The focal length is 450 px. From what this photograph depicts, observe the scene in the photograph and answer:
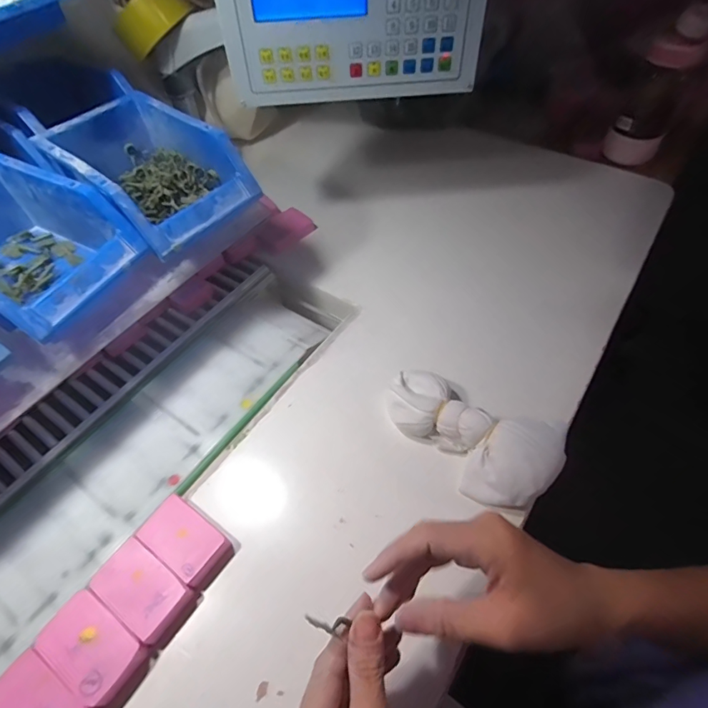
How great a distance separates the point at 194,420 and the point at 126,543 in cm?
12.1

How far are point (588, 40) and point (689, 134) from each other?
22.7 centimetres

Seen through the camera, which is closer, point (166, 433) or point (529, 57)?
point (166, 433)

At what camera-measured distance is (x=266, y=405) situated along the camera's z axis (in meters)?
0.46

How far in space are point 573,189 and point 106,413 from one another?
64.8cm

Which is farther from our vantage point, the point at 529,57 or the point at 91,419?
the point at 529,57

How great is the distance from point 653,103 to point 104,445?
2.648 feet

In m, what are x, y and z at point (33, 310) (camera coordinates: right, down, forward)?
(-0.246, -0.034, 0.343)

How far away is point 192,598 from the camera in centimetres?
35.1

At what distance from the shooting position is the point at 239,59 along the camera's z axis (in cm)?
43.6

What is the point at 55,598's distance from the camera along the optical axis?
350 mm

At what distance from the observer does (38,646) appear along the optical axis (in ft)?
1.07

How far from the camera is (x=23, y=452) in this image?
0.44m

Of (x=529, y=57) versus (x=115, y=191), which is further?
(x=529, y=57)

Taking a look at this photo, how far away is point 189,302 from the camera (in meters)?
0.53

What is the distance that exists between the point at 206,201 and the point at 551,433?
373 millimetres

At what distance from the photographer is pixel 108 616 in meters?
0.33

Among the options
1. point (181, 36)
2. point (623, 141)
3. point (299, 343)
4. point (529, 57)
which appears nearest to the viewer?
point (299, 343)

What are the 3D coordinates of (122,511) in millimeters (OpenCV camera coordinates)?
(-202, 138, 391)

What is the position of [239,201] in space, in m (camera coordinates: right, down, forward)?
(-0.112, -0.148, 0.434)

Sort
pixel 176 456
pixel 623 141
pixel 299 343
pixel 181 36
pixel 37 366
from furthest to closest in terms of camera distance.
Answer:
pixel 623 141, pixel 181 36, pixel 299 343, pixel 176 456, pixel 37 366

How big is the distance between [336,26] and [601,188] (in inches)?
16.42

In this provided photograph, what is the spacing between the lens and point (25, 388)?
0.35 meters
